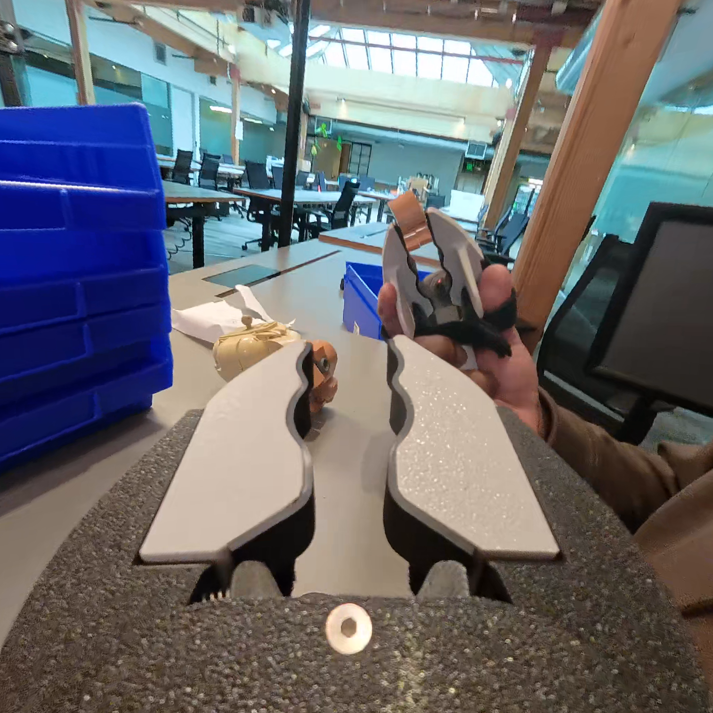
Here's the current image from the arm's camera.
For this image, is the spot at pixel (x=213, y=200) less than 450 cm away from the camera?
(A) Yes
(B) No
(A) Yes
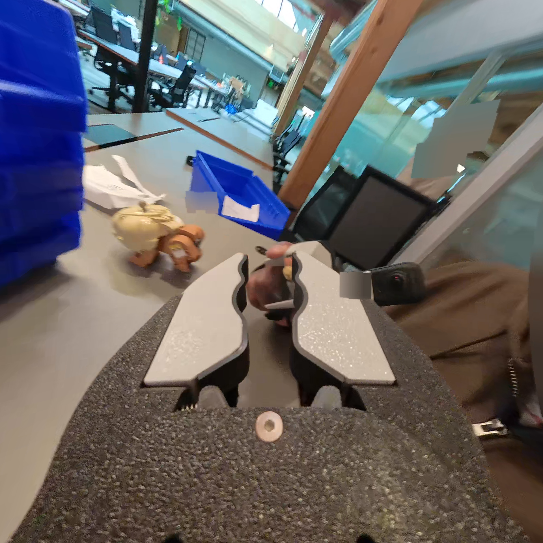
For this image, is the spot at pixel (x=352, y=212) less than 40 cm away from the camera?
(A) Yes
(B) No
(B) No
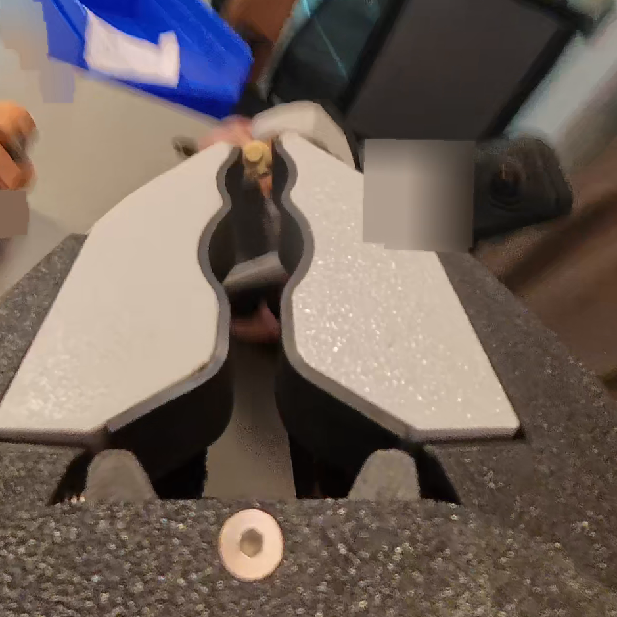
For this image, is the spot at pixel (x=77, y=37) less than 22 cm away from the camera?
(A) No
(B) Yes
(A) No
